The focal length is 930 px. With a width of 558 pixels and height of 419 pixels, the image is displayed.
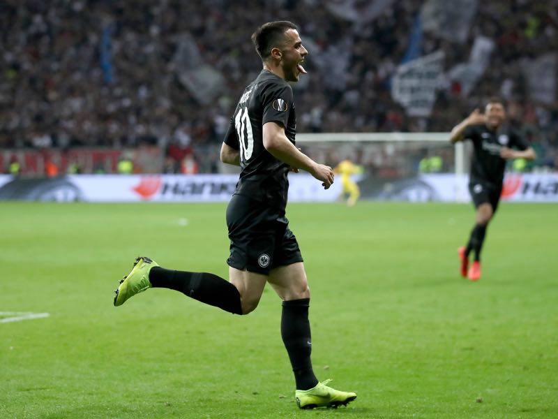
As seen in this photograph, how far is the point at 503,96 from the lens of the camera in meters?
40.6

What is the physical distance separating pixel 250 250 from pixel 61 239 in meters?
14.6

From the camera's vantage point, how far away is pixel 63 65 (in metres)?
43.7

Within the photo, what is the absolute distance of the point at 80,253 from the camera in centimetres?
1639

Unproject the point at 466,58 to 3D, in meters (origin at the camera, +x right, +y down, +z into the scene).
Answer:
(8.47, -6.83, 42.19)

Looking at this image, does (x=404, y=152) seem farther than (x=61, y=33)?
No

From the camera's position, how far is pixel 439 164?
3734cm

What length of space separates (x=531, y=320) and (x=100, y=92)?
36157 millimetres

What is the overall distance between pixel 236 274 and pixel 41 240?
47.3 ft

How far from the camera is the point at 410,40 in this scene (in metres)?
43.1

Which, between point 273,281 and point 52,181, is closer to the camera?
point 273,281

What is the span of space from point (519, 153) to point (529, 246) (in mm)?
5507

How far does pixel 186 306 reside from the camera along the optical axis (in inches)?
405

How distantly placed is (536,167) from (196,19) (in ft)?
60.0

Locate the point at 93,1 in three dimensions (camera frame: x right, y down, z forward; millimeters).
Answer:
(-9118, -10213, 45750)

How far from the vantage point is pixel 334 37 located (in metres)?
44.5

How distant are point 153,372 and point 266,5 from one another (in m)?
40.0

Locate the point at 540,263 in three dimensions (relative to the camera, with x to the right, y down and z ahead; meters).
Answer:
(4.07, 0.84, 14.51)

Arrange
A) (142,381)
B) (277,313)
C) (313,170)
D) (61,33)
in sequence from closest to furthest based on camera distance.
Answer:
(313,170) < (142,381) < (277,313) < (61,33)

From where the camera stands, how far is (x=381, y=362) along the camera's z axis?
7066 mm

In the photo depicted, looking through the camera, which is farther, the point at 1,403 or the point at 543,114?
the point at 543,114

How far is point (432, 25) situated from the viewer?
43.6m

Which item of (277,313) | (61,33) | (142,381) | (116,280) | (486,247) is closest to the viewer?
(142,381)
